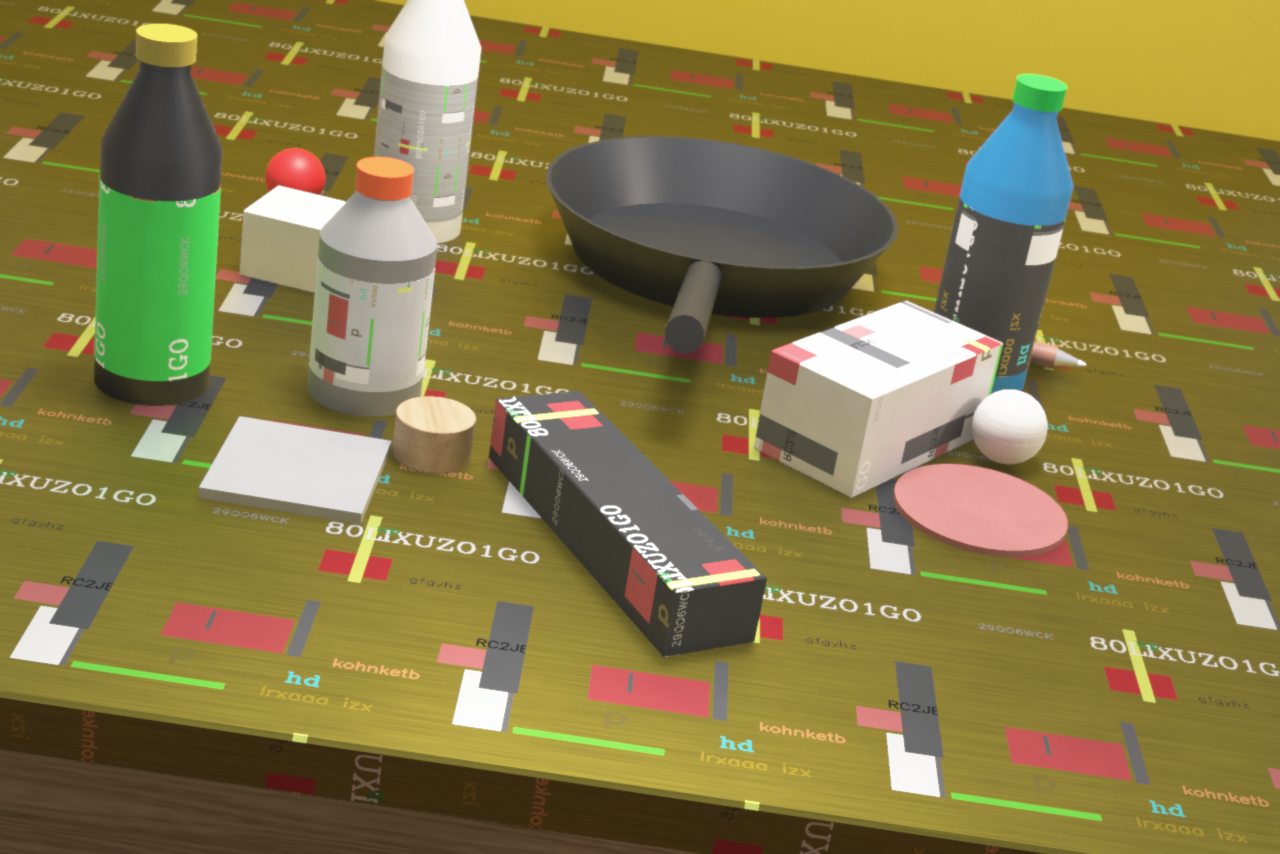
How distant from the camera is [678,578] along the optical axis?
3.147 ft

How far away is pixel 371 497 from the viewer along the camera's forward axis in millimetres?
1060

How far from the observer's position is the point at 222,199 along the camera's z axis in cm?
139.3

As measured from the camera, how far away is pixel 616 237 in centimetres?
131.4

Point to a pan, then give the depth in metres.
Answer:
[717, 224], 1.474 metres

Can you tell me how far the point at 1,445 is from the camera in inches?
41.48

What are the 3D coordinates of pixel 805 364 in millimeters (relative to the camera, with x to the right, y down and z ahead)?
(90, -34, 1134)

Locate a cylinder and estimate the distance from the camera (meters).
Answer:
(433, 434), 1.082 meters

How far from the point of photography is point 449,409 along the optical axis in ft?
3.633

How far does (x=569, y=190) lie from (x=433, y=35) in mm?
163

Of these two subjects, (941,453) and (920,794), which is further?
(941,453)

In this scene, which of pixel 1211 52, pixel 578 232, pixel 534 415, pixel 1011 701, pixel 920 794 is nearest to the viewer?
pixel 920 794

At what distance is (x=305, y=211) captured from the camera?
1.278m

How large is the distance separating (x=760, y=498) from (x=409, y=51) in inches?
15.74

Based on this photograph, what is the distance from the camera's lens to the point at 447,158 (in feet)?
4.438

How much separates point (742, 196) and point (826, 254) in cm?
9.0

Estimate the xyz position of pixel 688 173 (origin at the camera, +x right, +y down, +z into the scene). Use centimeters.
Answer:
(3.5, -18.3, 150.4)

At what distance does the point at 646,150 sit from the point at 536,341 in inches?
11.15

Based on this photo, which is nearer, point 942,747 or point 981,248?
point 942,747
